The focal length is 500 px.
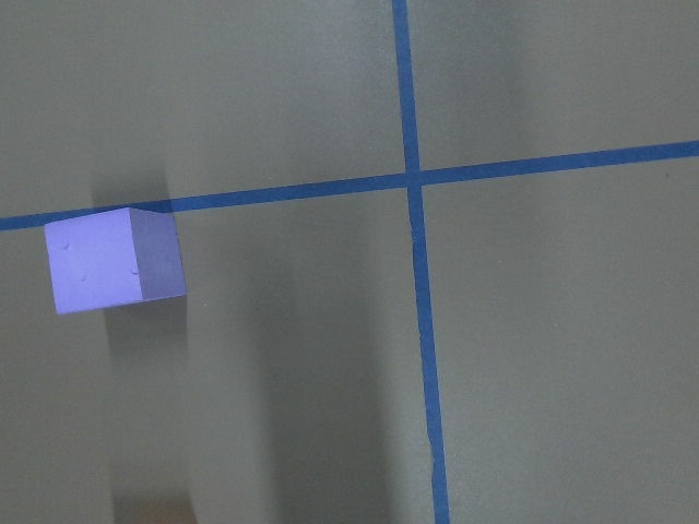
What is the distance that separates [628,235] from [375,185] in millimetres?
175

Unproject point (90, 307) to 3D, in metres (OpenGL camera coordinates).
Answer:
(-0.167, -0.030, -0.324)

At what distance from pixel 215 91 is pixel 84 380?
244 mm

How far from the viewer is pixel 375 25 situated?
36.3cm

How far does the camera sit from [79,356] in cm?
39.0

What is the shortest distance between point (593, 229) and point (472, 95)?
125 mm

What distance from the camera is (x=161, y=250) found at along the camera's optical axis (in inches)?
13.95

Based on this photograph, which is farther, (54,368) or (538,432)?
(54,368)

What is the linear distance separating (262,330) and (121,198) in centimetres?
15.0

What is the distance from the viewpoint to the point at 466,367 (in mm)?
353

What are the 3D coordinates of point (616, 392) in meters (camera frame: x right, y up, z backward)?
(0.180, -0.090, -0.340)

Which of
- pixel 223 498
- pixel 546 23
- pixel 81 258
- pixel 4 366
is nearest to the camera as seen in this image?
pixel 81 258

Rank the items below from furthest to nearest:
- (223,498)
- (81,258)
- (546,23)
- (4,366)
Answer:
(4,366) > (223,498) > (546,23) > (81,258)

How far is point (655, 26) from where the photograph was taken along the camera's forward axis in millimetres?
338

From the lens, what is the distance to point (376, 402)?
361mm

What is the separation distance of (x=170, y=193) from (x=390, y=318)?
0.190 meters

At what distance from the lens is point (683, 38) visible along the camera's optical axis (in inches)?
13.22

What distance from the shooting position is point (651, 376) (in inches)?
13.27

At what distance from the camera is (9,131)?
401 millimetres

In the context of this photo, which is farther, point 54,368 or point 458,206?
point 54,368

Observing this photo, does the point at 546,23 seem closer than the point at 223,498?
Yes

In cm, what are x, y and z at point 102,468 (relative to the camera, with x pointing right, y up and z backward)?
(-19.1, -16.1, -38.7)

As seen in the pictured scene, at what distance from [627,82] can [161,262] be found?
342mm
